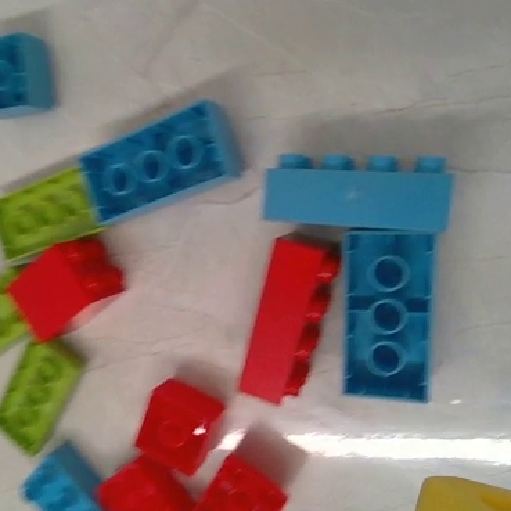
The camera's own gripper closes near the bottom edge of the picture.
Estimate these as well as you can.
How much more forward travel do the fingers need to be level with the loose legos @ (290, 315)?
About 11.3 cm.
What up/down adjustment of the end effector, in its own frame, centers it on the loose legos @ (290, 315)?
Down: 2.2 cm.
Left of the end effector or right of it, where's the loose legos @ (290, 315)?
Right.
